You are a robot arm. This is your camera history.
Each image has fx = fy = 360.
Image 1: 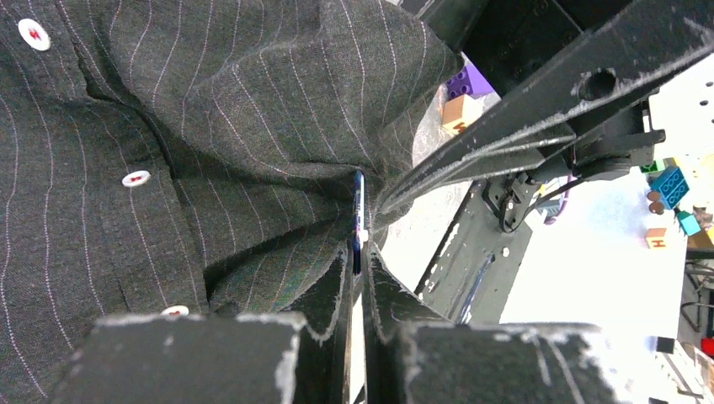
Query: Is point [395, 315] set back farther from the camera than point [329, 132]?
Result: no
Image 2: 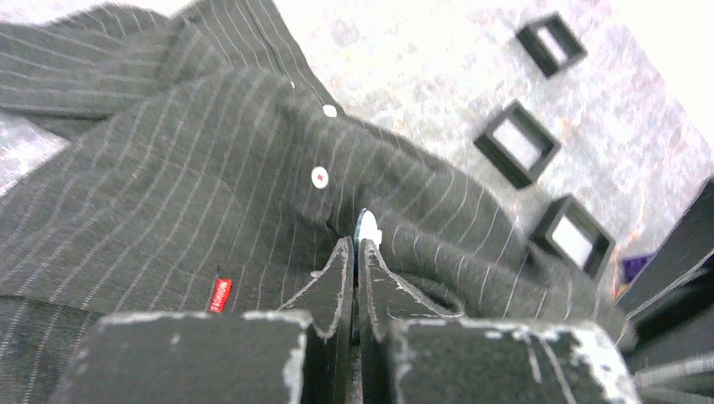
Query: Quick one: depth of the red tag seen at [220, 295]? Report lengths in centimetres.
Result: 22 centimeters or so.
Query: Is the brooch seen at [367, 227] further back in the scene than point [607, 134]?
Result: no
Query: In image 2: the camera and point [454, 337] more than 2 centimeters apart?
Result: yes
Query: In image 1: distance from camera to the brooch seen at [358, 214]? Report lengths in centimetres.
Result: Close to 14 centimeters.
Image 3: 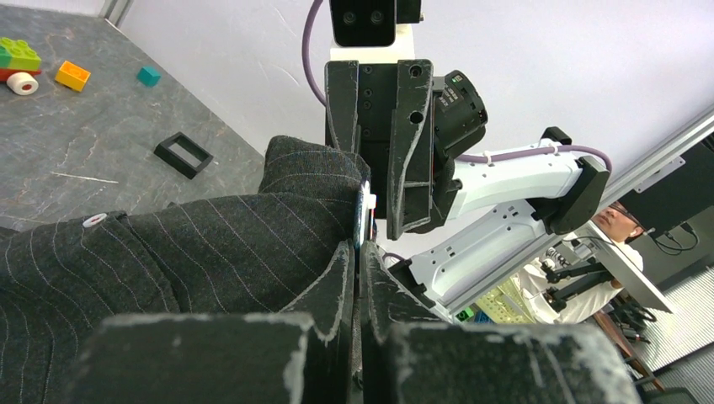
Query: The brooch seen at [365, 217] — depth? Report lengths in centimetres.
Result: Close to 14 centimeters.
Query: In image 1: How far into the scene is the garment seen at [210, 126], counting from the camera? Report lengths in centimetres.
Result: The depth is 14 centimeters.
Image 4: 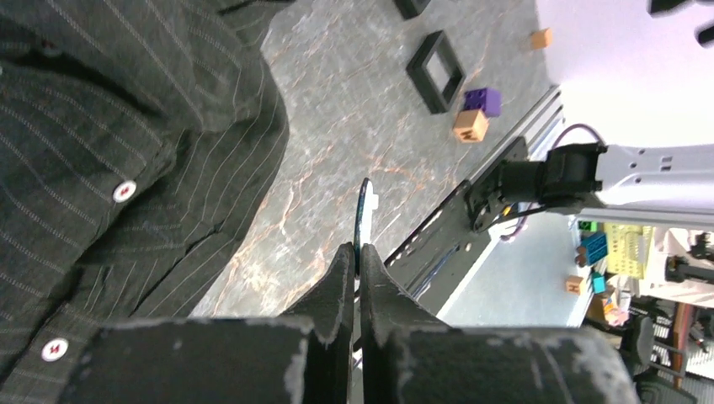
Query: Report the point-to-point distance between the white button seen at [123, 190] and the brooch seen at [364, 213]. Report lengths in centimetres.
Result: The distance is about 12 centimeters.
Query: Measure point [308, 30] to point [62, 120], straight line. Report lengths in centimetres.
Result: Roughly 22 centimeters.
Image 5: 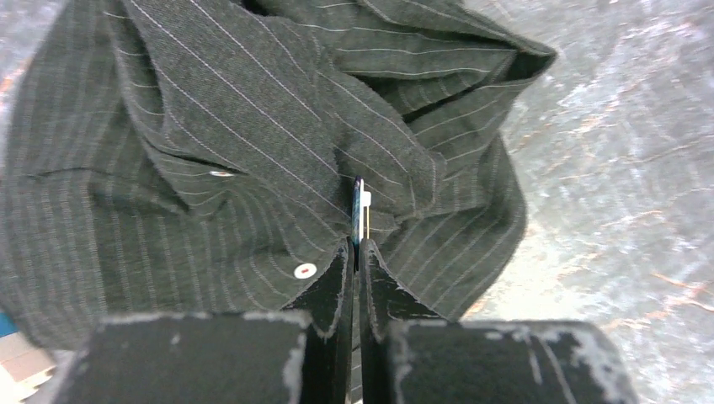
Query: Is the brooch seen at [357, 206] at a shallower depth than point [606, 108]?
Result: yes
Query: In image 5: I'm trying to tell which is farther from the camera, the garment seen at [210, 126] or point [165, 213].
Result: My answer is point [165, 213].
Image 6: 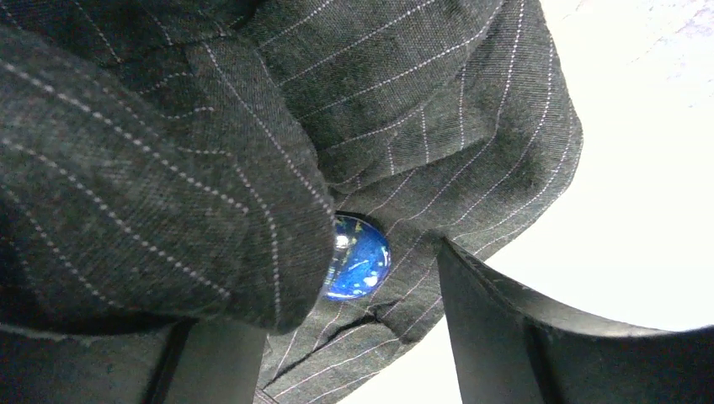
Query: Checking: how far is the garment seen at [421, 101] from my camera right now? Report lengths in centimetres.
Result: About 10 centimeters from the camera.
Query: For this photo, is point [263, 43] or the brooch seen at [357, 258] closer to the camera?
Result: Pretty sure it's point [263, 43].
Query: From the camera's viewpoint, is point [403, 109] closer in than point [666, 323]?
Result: yes
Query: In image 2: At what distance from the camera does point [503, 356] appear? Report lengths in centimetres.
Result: Close to 3 centimeters.
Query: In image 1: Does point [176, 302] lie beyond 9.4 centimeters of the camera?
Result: yes
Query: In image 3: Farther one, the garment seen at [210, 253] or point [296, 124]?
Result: That would be point [296, 124].
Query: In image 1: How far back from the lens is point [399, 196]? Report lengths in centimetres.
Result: It's 13 centimeters away.
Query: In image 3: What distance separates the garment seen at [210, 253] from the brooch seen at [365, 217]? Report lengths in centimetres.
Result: Around 7 centimeters.
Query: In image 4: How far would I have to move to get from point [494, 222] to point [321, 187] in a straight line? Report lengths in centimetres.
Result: About 32 centimeters apart.
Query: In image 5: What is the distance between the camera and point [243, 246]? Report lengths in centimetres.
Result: Approximately 21 centimeters.
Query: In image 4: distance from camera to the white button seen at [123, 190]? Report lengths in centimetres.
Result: About 17 centimeters from the camera.
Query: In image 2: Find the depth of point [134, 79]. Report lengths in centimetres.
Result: About 26 centimeters from the camera.
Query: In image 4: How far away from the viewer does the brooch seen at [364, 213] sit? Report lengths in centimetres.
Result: It's roughly 14 centimeters from the lens.
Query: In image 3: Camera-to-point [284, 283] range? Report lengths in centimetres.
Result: The camera is 16 centimeters from point [284, 283].
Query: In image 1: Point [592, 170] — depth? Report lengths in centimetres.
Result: It's about 38 centimeters away.
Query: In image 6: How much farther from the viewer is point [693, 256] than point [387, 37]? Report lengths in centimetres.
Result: Point [693, 256] sits 6 centimeters further back.
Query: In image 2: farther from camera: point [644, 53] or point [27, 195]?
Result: Point [644, 53] is further away.
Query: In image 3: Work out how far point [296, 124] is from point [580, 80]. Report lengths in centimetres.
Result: About 58 centimeters, straight-line.
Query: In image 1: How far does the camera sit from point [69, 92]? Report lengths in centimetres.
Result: Approximately 15 centimeters.
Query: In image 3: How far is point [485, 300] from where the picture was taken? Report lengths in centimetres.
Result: Approximately 101 centimeters.
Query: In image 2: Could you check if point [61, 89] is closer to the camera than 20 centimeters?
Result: no
